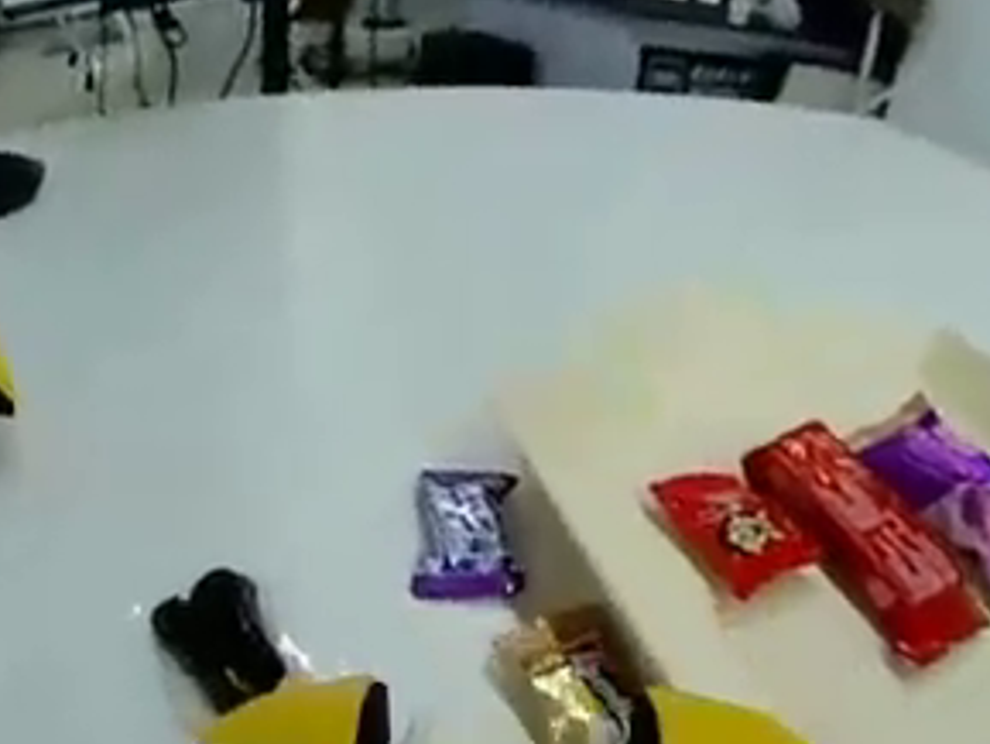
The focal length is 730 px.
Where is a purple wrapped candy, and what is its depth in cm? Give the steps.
Position in the image: (464, 529)
Edge pixels: (419, 536), (508, 536)
Apparent span = 508 - 419 = 89 px
Real span: about 2.3 cm
Depth = focal length * real span / apparent span = 730 * 2.3 / 89 = 18.9 cm
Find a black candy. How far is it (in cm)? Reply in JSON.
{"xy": [214, 629], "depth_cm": 14.5}
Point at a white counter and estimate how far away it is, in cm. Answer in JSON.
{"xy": [214, 296], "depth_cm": 28.9}
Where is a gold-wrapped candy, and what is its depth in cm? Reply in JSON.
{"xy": [556, 677], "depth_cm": 14.6}
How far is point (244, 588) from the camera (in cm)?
15.8
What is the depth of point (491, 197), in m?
0.412
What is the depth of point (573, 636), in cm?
15.4
